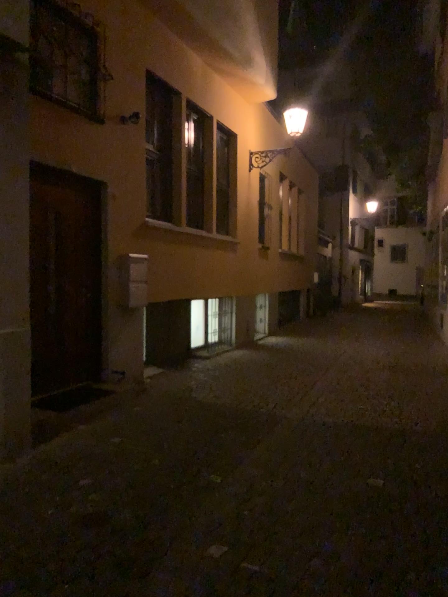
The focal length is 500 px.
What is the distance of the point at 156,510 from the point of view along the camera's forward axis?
318 cm

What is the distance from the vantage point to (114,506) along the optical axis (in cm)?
320

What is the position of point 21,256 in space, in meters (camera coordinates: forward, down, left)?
(3.91, -0.28, 1.58)

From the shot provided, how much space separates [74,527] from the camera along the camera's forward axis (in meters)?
2.93

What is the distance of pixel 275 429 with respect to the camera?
15.8ft

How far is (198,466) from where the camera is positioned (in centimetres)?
389

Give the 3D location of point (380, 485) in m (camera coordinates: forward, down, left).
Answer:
(3.57, 1.38, -1.12)

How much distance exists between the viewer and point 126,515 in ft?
10.2

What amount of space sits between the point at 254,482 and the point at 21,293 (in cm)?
229

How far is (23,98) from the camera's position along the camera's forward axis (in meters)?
3.72

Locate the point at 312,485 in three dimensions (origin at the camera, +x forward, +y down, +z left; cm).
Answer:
(358, 138, -64)

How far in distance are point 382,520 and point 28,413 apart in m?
2.73

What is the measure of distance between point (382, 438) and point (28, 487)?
9.86 ft

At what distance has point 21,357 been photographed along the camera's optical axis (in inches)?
153

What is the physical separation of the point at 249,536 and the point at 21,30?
3956mm

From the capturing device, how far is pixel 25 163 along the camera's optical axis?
12.8 ft
